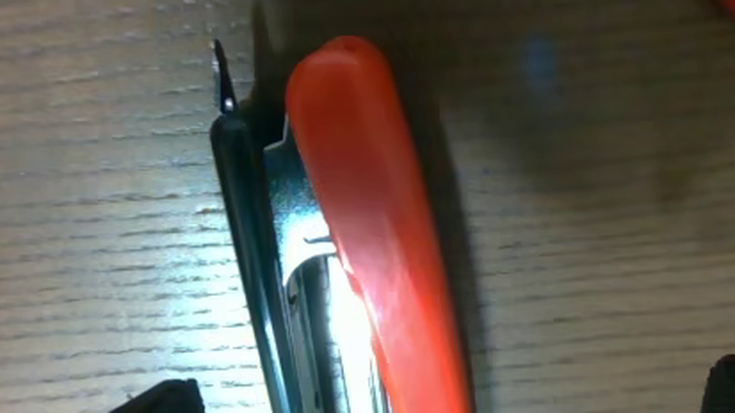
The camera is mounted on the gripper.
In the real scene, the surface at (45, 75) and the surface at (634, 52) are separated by 0.111 metres, point to point.
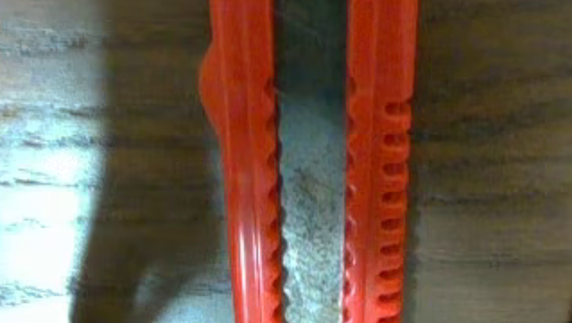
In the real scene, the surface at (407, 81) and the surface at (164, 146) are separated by 0.036 metres, point to point.
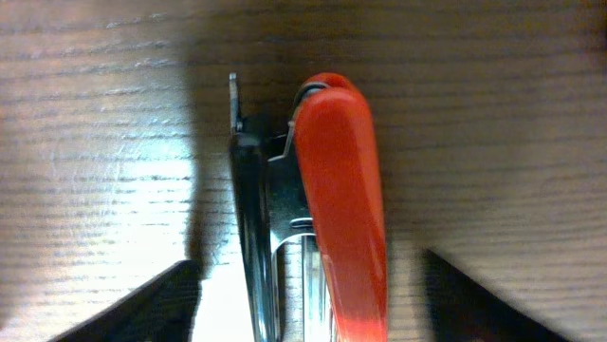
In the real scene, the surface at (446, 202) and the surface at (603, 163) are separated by 0.045 metres, point to point.
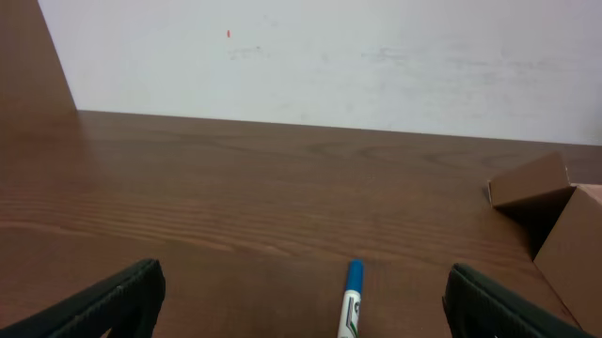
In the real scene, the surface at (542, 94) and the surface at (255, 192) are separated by 0.534 metres, point to point.
